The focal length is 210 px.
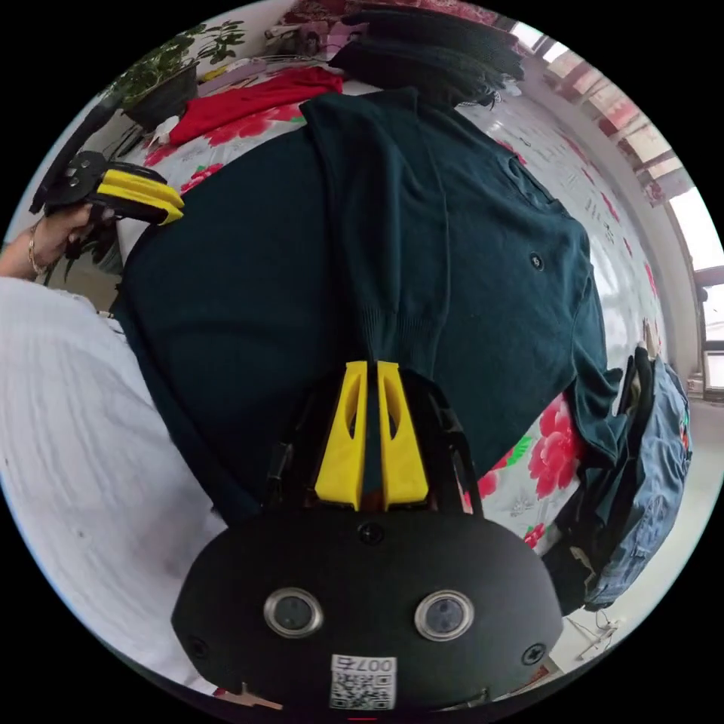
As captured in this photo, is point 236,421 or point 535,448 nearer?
point 236,421

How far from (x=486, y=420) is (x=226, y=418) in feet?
1.074

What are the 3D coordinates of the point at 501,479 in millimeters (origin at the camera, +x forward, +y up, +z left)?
(266, -174, -220)

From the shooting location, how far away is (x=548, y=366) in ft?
0.846

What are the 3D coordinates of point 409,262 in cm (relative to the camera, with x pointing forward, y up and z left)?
(22.5, 12.4, -5.4)

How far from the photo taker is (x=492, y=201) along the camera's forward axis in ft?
0.782

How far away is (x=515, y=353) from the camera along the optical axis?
252mm

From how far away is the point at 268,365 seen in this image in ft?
0.717

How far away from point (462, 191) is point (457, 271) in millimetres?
155

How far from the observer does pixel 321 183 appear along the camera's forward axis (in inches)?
8.40

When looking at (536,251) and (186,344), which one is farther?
(536,251)

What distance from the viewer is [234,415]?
215mm

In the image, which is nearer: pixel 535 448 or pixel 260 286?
pixel 260 286

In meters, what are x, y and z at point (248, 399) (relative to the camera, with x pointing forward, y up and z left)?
(0.217, -0.034, 0.129)

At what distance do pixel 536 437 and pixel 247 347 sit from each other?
44.4 cm

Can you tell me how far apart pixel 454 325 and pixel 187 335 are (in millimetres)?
329

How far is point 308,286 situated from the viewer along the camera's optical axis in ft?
0.721

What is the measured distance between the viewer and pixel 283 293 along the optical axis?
0.710ft

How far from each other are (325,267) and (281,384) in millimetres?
140

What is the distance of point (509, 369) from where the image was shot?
9.92 inches

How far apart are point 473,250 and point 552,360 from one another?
214mm
